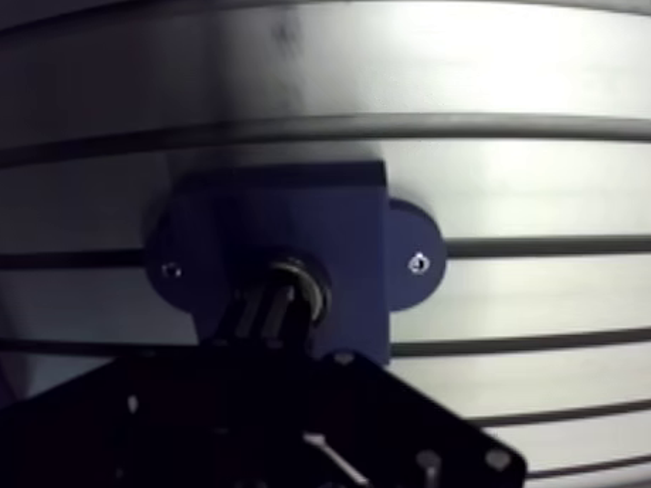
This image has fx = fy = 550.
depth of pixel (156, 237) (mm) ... 206
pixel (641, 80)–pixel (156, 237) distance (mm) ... 195
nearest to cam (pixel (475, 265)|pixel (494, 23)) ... pixel (494, 23)
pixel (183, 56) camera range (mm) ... 180
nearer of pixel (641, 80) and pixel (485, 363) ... pixel (641, 80)
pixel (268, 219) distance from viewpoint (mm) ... 184
